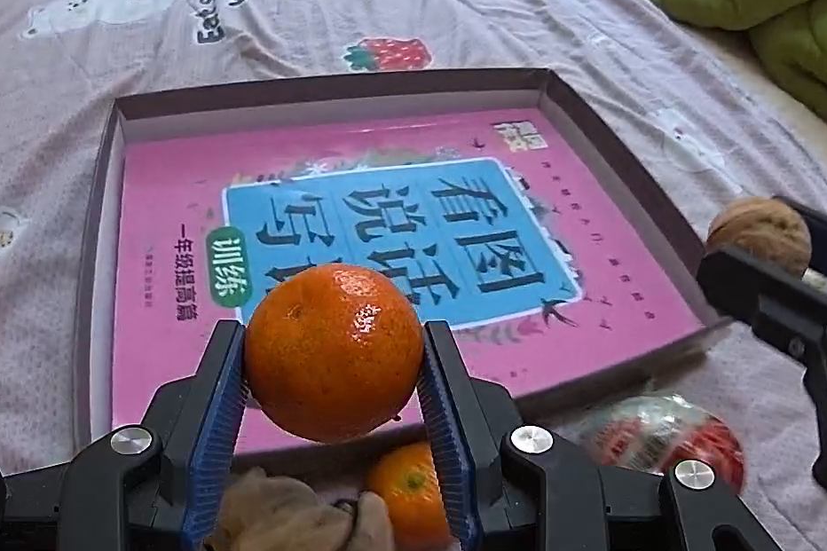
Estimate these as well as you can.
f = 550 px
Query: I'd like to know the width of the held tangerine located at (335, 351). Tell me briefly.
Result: 1.5 inches
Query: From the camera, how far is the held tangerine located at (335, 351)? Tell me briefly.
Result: Approximately 4.0 inches.
